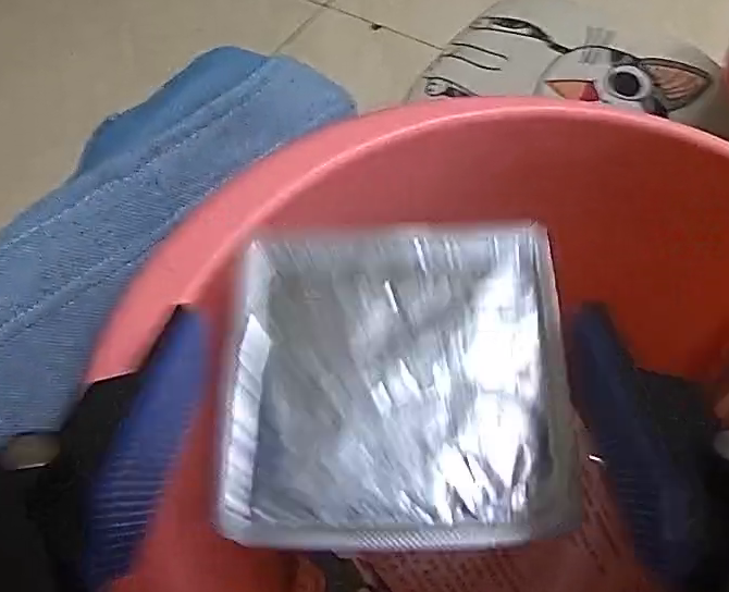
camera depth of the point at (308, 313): 117 millimeters
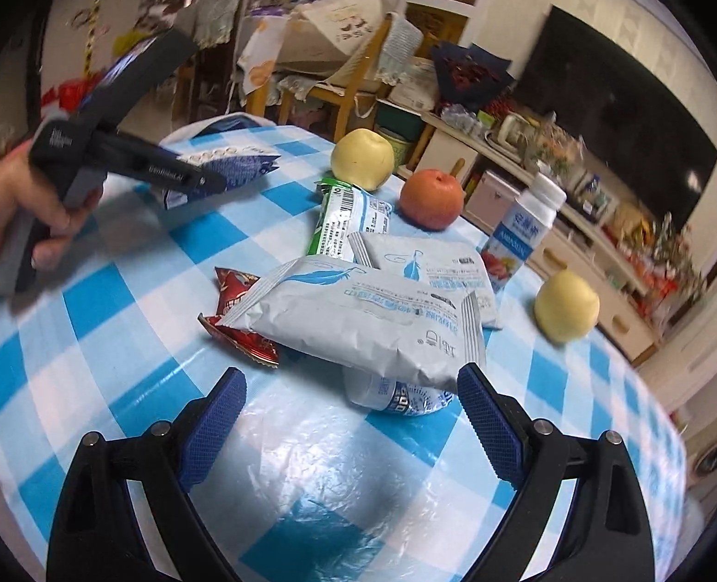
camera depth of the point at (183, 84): 1317 millimeters
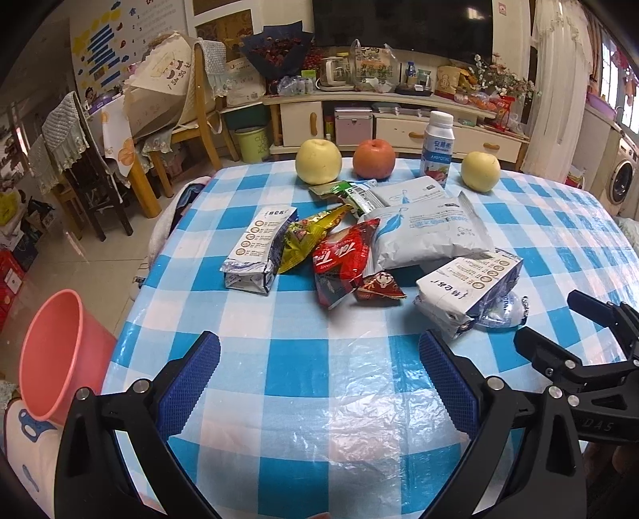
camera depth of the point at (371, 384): 188 millimeters
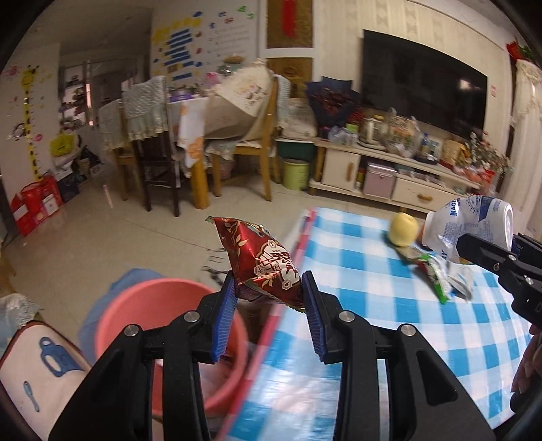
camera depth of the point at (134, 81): 2992 millimeters
